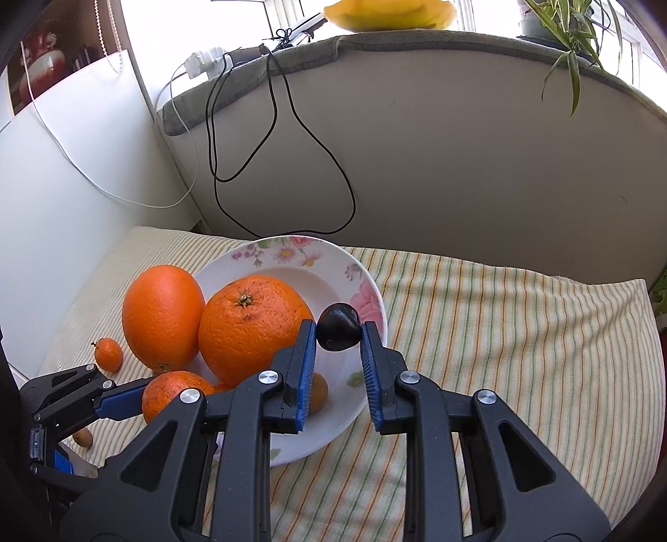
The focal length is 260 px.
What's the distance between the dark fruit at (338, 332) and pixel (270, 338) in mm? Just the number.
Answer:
38
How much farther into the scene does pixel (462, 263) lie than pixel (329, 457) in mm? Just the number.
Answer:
73
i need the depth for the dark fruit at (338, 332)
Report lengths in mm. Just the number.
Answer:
110
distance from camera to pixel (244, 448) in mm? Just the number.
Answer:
48
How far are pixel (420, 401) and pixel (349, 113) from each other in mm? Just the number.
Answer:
344
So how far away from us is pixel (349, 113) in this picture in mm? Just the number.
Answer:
307
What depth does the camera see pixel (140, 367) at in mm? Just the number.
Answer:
185
